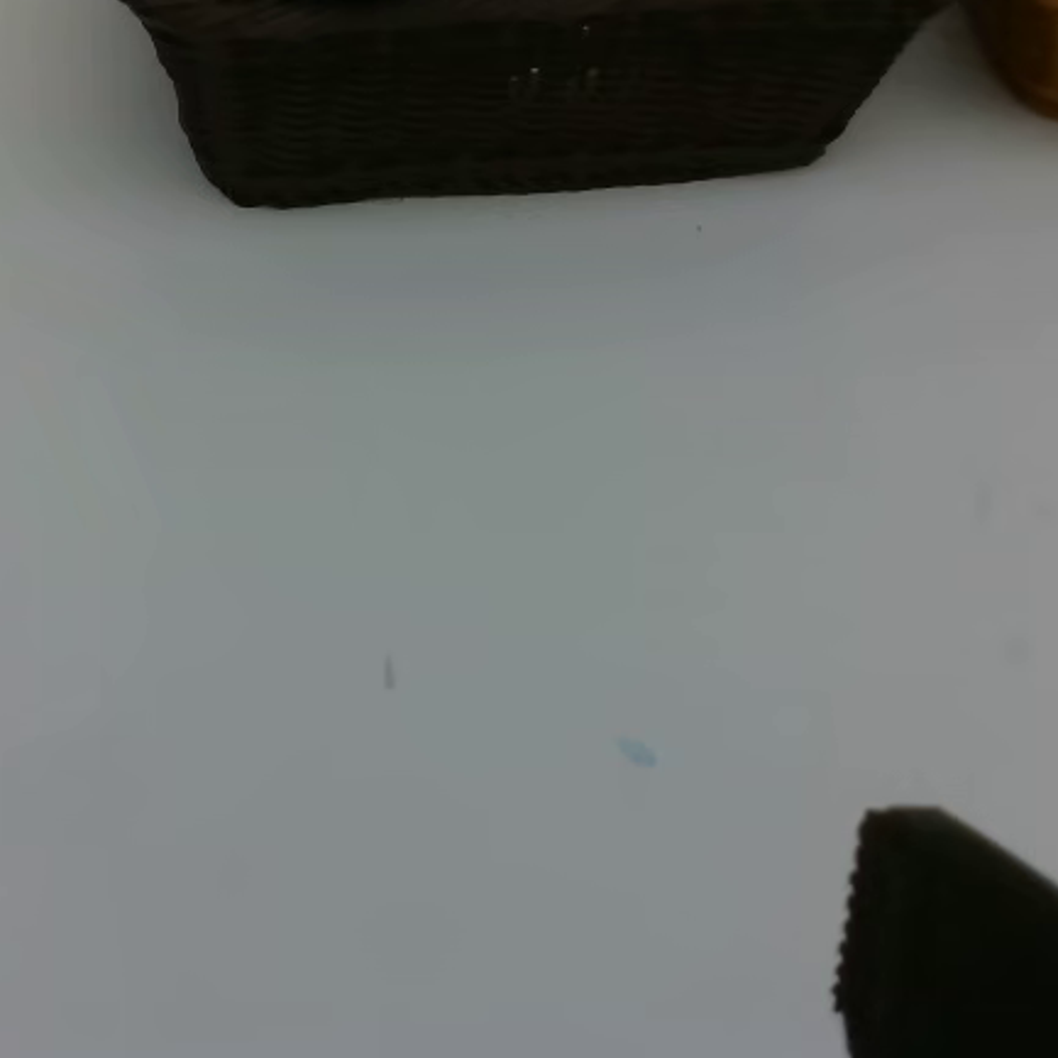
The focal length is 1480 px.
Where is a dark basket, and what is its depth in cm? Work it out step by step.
Pixel: (529, 91)
Edge pixels: (157, 57), (895, 57)
Size in the image = 895 - 157 = 738 px
Actual size ≈ 25.0 cm
Distance from the camera = focal length × actual size / size in the image = 1480 × 25.0 / 738 = 50.1 cm
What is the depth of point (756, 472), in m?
0.482
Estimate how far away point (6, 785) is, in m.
0.406
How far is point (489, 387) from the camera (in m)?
0.496
